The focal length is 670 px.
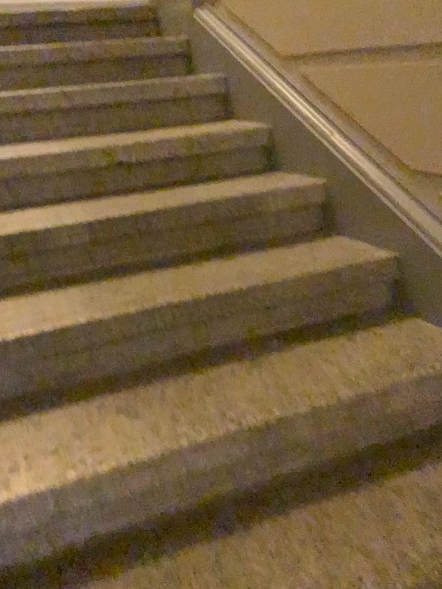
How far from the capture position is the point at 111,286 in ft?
5.07

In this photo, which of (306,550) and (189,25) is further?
(189,25)

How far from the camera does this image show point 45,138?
86.2 inches

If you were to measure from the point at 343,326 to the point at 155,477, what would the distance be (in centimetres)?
67

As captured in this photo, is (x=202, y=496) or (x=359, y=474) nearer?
(x=202, y=496)

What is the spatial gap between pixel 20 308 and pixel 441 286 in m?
0.98

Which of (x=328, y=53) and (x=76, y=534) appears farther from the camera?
(x=328, y=53)

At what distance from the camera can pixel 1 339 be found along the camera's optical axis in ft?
4.59

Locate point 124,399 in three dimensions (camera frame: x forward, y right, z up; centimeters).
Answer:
(139, -20, -22)

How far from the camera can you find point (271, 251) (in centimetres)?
177

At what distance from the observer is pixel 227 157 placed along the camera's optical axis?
2.24m

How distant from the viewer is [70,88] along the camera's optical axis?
7.39ft

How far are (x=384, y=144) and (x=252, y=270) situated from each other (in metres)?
0.50

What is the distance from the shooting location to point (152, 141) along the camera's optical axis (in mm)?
2125

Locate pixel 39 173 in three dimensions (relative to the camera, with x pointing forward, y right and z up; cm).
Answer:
(200, -55, 37)

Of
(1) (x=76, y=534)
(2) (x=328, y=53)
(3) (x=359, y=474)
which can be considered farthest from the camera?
(2) (x=328, y=53)

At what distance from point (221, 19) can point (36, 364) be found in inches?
63.5

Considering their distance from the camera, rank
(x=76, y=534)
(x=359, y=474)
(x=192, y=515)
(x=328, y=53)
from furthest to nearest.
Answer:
(x=328, y=53), (x=359, y=474), (x=192, y=515), (x=76, y=534)

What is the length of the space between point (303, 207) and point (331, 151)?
7.1 inches

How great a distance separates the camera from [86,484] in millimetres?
1173

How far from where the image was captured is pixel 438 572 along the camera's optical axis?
114 cm

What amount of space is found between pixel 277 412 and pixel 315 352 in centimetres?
23

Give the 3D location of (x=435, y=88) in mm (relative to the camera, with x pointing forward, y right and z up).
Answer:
(1576, 497, 480)
